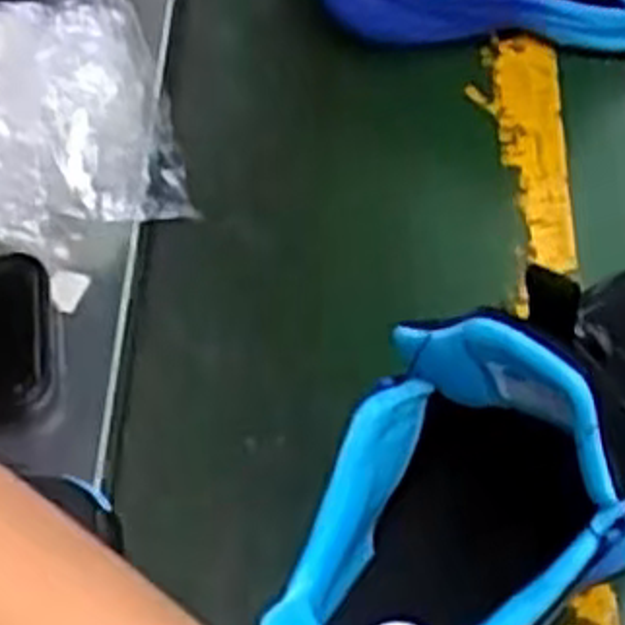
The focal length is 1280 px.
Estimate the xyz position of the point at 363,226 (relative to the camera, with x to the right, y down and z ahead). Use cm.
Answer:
(2.4, -3.9, 57.7)

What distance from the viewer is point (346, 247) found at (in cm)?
57.4

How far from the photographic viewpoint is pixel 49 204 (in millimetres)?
550

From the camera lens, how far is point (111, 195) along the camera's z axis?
22.23 inches

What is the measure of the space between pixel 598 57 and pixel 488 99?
63 millimetres

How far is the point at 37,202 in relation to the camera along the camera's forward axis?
0.548 m

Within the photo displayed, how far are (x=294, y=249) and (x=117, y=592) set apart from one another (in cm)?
33.2

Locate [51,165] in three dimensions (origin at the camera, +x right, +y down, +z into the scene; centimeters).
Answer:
(-10.9, -6.2, 55.1)

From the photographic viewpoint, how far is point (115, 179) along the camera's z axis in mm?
568

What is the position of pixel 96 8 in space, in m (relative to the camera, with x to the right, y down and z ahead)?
(-0.101, -0.143, 0.617)

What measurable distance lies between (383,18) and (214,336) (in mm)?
193

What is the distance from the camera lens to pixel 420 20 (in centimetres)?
63.5

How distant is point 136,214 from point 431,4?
0.182 meters

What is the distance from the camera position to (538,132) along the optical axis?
0.610 metres

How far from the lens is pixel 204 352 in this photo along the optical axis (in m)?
0.551

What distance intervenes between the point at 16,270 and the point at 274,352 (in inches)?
4.43

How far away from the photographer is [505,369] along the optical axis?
376 mm
